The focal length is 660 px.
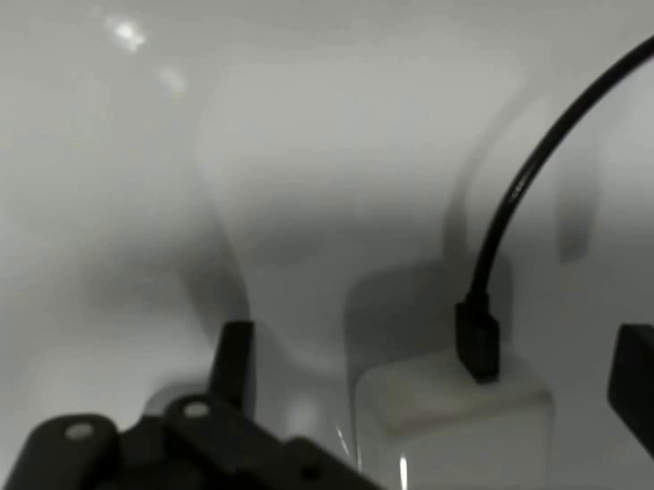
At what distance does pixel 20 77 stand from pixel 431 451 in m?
0.119

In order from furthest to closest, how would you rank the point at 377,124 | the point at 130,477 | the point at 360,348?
the point at 360,348, the point at 377,124, the point at 130,477

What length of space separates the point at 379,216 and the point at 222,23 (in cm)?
5.6

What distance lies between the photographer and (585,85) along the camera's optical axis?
15.9 cm

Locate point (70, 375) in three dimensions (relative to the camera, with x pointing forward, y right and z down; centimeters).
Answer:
(15.6, -6.2, 3.1)

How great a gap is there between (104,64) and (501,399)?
0.114 metres

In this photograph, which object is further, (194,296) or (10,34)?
(194,296)

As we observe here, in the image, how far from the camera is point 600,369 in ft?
0.637

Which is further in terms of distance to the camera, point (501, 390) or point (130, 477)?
point (501, 390)

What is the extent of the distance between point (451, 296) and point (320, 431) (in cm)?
5.1

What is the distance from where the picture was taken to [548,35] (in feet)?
0.499

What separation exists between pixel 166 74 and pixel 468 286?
91 mm

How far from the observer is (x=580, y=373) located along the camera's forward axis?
0.633 ft

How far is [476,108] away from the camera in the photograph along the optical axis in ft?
0.507

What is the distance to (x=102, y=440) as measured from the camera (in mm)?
103

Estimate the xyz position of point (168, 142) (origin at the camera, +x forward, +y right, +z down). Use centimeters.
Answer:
(14.1, -3.4, -2.2)

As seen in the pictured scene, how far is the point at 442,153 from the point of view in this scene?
15.7 centimetres

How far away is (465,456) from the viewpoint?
15.4 centimetres

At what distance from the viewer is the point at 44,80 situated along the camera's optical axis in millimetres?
131

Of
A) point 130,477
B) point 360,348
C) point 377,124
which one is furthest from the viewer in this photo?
point 360,348

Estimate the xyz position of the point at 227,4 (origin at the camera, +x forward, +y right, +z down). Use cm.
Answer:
(13.4, -2.0, -4.8)

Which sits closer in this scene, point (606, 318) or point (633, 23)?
point (633, 23)

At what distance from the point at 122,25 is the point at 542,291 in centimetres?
12.3
